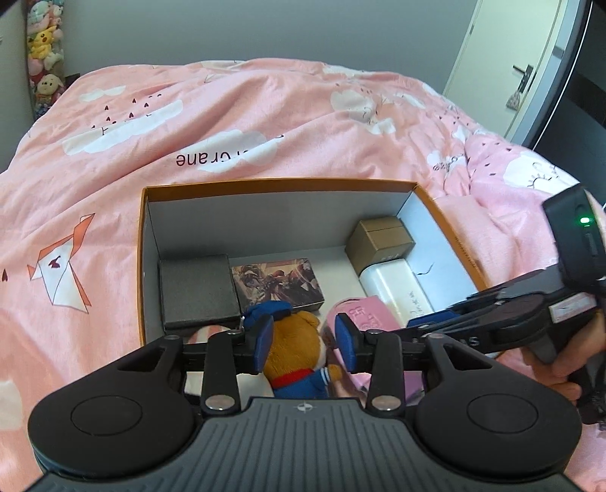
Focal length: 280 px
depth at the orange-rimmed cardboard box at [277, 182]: 25 centimetres.
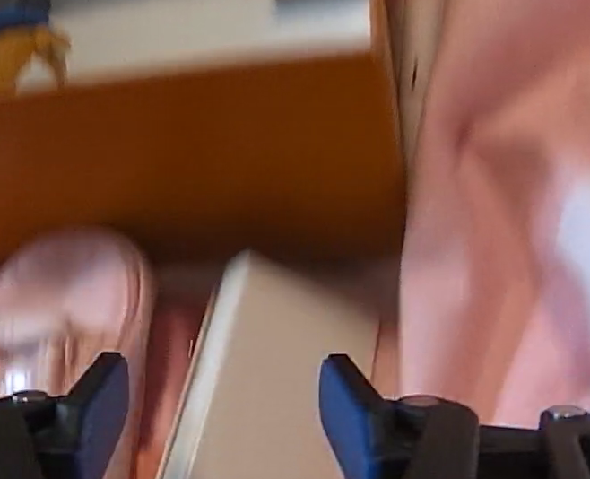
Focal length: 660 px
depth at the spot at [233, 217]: 26 centimetres.
